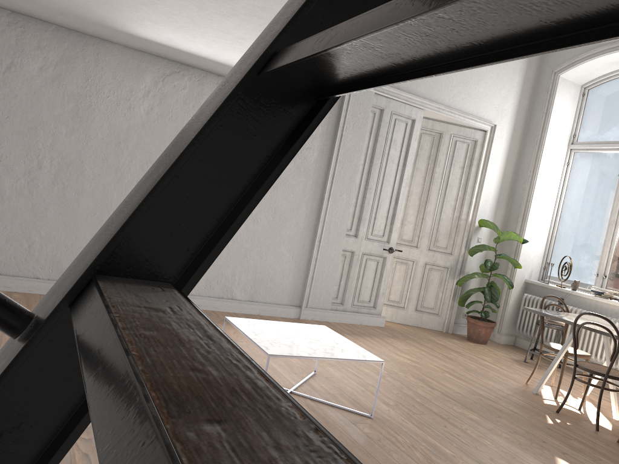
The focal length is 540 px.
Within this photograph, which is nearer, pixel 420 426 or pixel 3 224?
pixel 420 426

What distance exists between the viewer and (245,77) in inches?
17.7

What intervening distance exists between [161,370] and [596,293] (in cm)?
731

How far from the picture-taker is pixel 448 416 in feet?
12.9

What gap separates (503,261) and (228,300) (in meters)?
4.03

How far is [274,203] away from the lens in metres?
6.03

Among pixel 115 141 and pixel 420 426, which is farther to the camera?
pixel 115 141

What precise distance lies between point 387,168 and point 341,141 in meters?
0.76

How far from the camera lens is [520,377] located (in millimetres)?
5608

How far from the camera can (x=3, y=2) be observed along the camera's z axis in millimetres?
4433

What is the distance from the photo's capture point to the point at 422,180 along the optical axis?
729 centimetres

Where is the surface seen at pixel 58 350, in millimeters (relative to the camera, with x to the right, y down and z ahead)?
(-204, 92, 436)

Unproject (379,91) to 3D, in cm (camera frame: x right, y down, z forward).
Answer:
(84, -174, 643)

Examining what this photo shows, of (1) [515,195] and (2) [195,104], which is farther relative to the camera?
(1) [515,195]

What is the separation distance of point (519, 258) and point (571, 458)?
13.5 feet

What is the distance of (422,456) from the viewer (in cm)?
313

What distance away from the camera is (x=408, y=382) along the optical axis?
4606 millimetres

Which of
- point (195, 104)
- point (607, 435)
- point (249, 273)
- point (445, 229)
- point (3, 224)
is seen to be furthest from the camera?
point (445, 229)

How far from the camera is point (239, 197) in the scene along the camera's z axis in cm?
49

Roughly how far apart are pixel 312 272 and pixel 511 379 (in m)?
2.44

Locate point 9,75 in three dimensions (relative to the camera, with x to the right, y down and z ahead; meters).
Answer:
(-2.65, -1.42, 4.73)

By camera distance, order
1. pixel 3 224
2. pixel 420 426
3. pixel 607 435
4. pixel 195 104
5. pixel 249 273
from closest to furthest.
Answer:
pixel 420 426 < pixel 607 435 < pixel 3 224 < pixel 195 104 < pixel 249 273

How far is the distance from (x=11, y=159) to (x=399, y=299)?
16.2 feet
